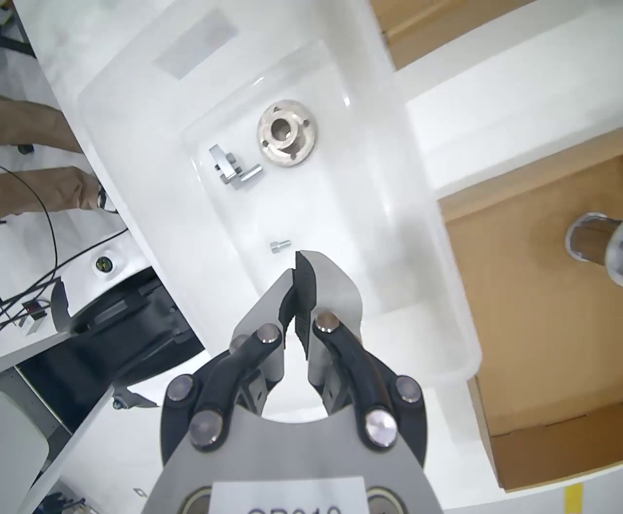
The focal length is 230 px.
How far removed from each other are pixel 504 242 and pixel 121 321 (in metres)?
0.897

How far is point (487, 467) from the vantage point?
0.302m

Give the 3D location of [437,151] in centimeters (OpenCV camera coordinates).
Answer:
(12.0, -9.3, 20.3)

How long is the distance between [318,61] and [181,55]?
13.7 cm

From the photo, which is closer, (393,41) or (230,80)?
(393,41)

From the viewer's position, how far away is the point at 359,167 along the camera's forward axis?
0.221 meters

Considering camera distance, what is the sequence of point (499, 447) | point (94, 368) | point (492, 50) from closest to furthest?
point (492, 50) < point (499, 447) < point (94, 368)

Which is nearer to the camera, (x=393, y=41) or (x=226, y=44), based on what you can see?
(x=393, y=41)

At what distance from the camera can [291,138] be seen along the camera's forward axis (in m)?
0.208

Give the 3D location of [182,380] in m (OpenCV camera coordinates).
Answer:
(-0.037, 0.038, 0.071)

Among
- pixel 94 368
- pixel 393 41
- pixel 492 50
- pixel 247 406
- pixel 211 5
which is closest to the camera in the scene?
pixel 247 406

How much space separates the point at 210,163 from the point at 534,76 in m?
0.308

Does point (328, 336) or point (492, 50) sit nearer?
point (328, 336)

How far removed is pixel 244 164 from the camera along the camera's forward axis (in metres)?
0.242

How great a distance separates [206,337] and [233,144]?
0.244 meters

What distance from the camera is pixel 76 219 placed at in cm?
109.0

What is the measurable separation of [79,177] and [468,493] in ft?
4.675

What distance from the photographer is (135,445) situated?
3.905ft

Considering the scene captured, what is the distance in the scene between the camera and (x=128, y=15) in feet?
0.696

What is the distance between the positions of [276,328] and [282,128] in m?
0.191

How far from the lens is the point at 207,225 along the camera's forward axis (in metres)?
0.271

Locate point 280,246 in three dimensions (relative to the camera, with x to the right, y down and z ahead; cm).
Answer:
(-2.7, -0.9, 26.0)

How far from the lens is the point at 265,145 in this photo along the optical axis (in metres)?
0.224
